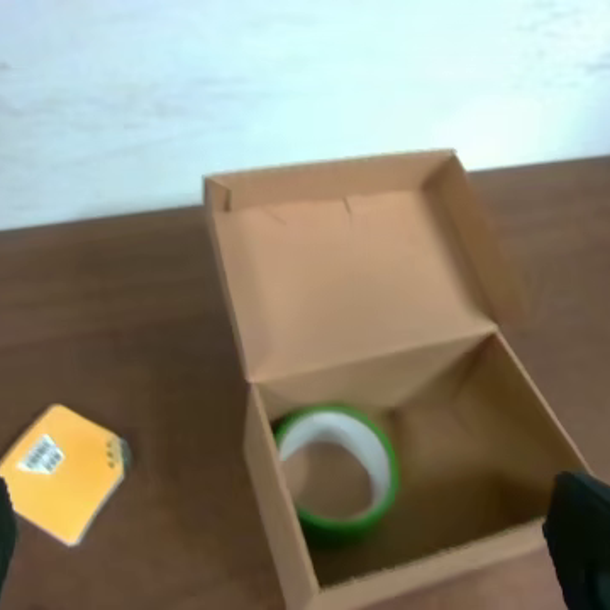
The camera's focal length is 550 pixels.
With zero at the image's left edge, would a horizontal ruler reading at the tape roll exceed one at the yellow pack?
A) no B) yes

B

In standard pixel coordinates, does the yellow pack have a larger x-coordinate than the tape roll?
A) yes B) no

B

